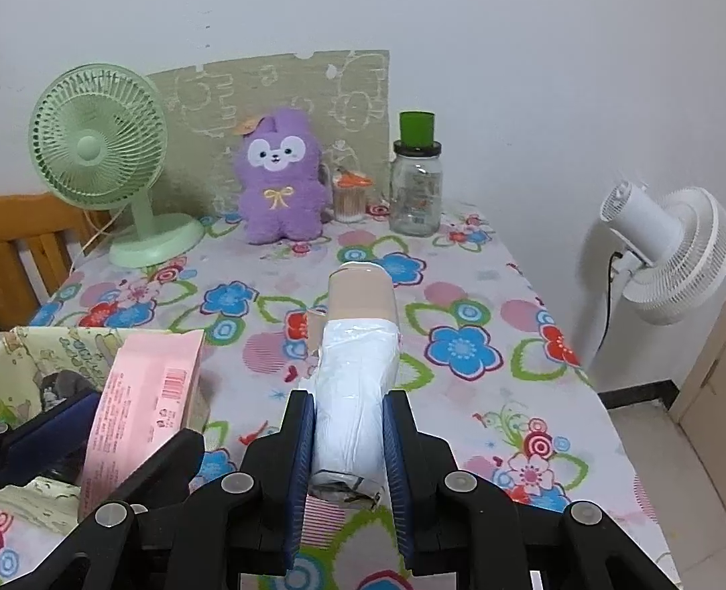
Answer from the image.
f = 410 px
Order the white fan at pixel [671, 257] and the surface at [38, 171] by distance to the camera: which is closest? the surface at [38, 171]
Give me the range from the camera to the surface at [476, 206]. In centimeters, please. 76.9 centimetres
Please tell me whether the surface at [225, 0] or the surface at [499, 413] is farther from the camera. the surface at [225, 0]
